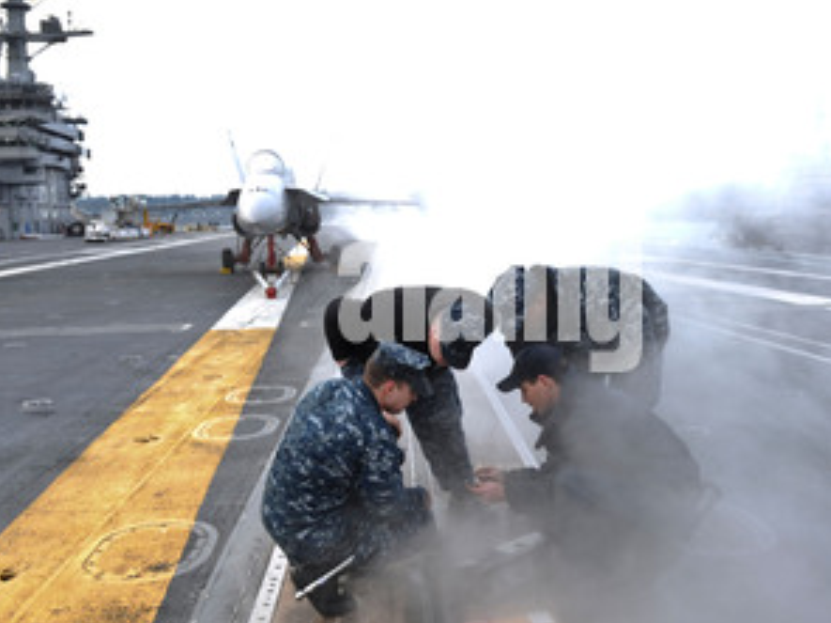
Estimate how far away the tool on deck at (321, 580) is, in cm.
376.0
